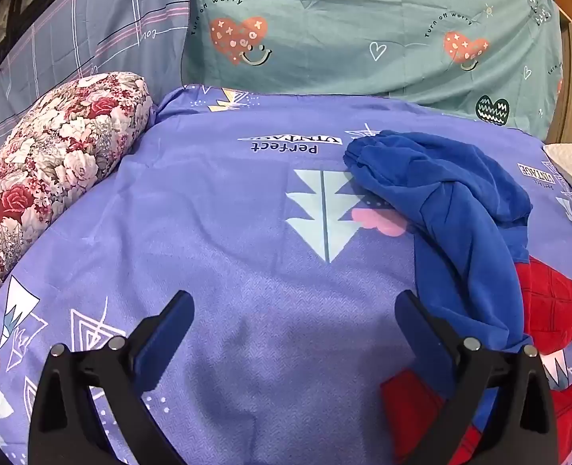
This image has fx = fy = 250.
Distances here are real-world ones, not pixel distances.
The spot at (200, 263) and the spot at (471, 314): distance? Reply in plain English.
Just about 25.6 cm.

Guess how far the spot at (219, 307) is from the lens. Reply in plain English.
Somewhere near 19.6 cm.

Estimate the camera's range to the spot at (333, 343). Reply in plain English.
16.8 cm.

